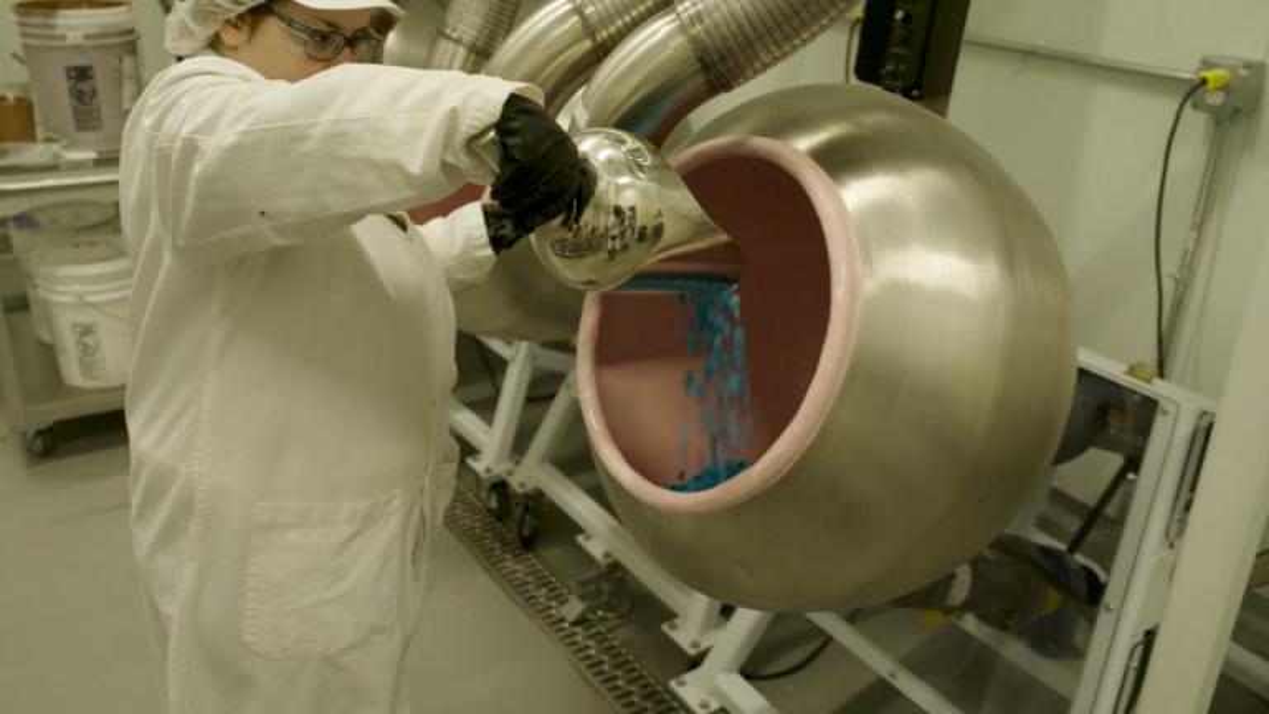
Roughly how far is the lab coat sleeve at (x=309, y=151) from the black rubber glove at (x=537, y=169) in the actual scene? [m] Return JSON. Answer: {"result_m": 0.32}
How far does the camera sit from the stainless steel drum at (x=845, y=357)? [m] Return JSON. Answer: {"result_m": 2.01}
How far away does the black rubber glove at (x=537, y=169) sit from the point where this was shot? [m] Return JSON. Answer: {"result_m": 1.88}
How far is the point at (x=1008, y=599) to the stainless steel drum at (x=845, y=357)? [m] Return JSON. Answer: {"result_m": 1.20}
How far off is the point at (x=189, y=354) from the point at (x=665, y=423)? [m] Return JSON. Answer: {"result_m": 0.84}
